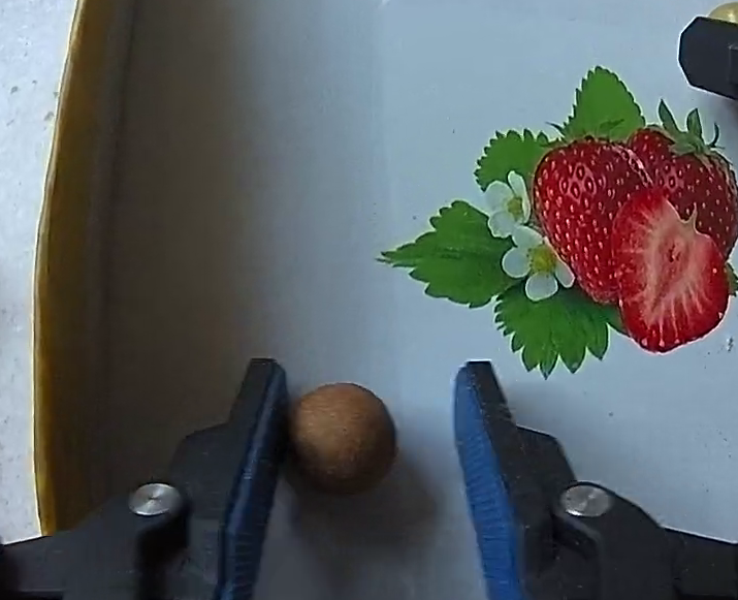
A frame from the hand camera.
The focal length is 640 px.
From the camera's point of view, is the point at 576,524 or the point at 396,36 farther away?
=> The point at 396,36.
Is the point at 42,564 nearer to the camera than the point at 227,380, or the other way round?
=> The point at 42,564.
200 mm: is the point at 298,513 farther than that from the camera?
=> No.
What is the Euclidean distance between the point at 227,380 and the point at 42,564?
=> 62 mm.
Let me know the depth of the point at 22,252.
=> 129 mm.
distance the point at 14,248 and the point at 298,513
=> 86 mm.
Q: distance between the point at 22,252 and the point at 396,36?
=> 105 mm.
Work out how far the point at 14,248 is from the camera's viewpoint.
=> 129 mm.
